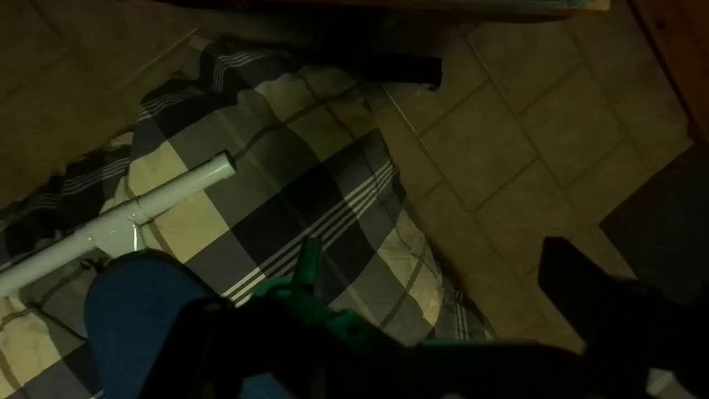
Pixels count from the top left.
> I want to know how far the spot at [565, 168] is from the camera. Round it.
55 inches or so.
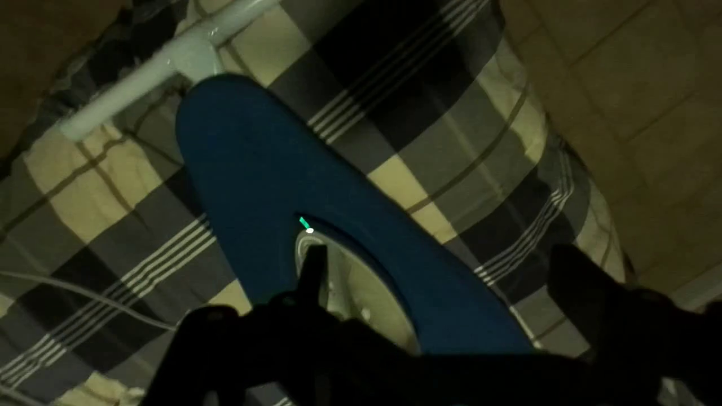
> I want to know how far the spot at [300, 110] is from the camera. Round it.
20 inches or so.
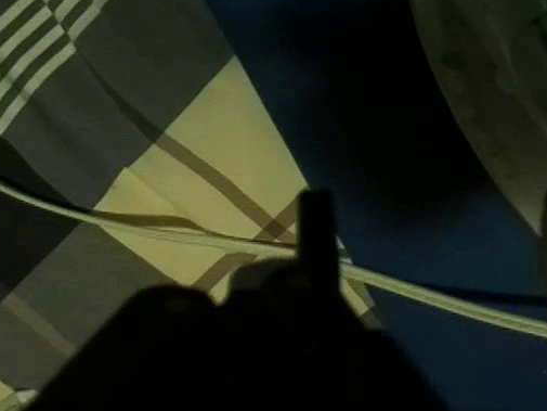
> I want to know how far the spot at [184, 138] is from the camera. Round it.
16 inches or so.
